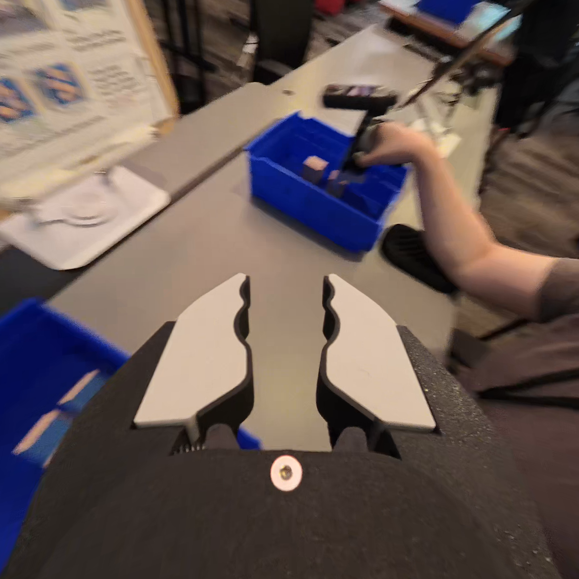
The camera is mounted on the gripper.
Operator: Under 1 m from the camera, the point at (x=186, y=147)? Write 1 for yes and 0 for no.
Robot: 1
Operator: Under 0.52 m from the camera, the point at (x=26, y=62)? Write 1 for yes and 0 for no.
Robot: 1
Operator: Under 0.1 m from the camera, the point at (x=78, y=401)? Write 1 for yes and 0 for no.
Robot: 0
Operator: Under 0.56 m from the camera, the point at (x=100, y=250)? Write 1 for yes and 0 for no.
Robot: 1
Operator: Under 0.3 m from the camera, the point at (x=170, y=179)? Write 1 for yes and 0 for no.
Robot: 0
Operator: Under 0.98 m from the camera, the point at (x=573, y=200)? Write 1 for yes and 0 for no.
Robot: 0
